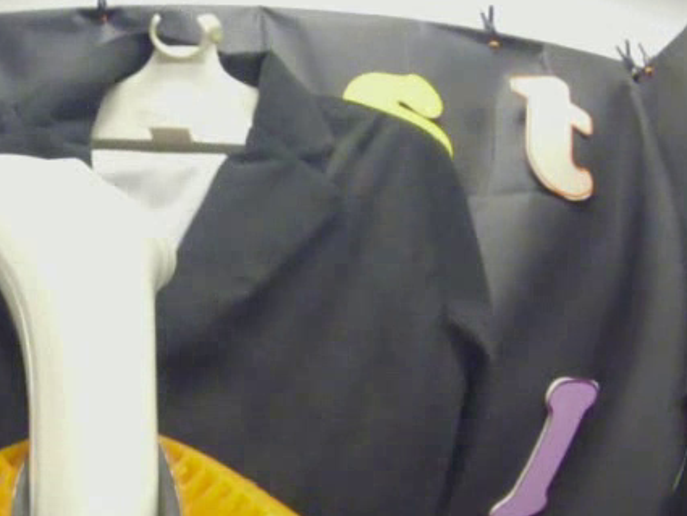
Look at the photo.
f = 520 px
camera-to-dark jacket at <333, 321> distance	29 cm
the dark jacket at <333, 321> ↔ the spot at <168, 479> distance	19 cm
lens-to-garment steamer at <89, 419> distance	10 cm
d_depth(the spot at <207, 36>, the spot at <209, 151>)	5 cm
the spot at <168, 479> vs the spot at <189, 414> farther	the spot at <189, 414>
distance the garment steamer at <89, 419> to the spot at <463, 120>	95 cm
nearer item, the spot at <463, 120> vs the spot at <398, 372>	the spot at <398, 372>
